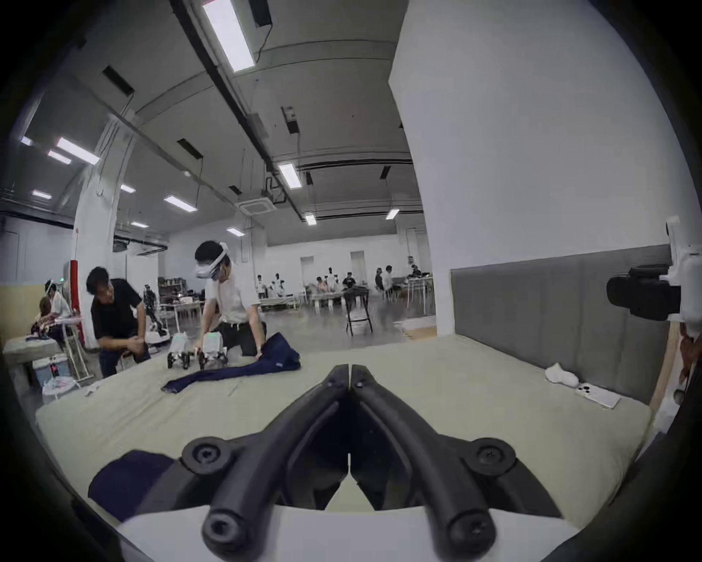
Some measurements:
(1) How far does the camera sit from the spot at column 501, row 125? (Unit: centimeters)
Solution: 60.0 centimeters
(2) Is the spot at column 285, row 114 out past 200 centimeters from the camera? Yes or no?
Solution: Yes
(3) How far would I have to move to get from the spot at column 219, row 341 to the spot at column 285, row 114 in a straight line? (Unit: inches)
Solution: 231.5 inches
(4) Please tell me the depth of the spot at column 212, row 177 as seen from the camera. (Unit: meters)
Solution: 5.968 meters
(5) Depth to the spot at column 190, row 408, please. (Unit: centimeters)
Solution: 47.3 centimeters
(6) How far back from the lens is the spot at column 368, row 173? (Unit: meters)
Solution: 8.031 meters
